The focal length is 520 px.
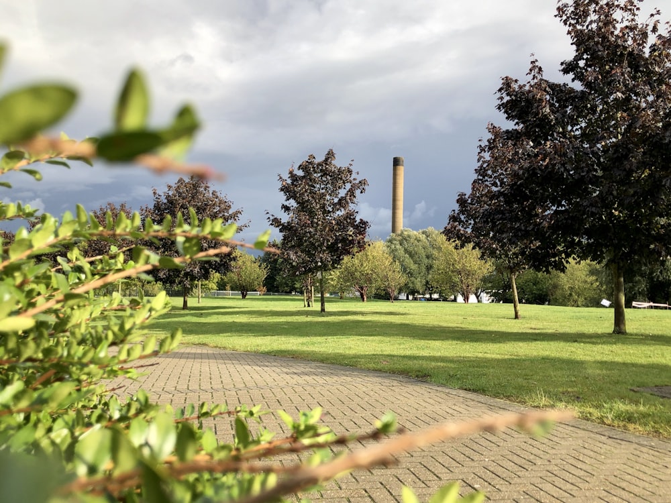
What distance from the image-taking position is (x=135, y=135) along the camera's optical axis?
17.4 inches

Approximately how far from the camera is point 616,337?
16.0m

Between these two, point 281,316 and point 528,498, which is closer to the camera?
point 528,498

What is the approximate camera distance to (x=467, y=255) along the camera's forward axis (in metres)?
47.4

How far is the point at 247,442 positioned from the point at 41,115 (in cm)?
92

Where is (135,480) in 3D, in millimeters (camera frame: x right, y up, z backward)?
(-313, -358, -810)

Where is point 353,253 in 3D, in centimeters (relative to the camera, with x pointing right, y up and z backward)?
(98, -13, -2858)

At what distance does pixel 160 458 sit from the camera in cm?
81

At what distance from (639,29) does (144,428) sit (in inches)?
749

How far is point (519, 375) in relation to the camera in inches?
359

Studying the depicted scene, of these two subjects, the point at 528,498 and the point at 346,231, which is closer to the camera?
the point at 528,498

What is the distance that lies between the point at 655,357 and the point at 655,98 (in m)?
7.75

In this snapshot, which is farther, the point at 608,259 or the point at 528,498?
the point at 608,259

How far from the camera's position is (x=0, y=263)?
118 cm

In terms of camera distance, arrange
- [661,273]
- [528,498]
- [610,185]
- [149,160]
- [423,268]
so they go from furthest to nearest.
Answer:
[423,268], [661,273], [610,185], [528,498], [149,160]

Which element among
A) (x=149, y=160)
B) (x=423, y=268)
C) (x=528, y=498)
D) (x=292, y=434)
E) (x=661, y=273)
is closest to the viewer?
(x=149, y=160)

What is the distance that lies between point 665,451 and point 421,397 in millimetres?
2965

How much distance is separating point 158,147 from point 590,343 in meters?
16.0

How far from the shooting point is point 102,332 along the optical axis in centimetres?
161

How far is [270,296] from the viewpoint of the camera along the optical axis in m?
67.9

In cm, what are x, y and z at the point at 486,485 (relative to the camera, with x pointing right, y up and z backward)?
(119, -184, -408)

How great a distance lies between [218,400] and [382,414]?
2192 mm

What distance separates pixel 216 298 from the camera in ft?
204
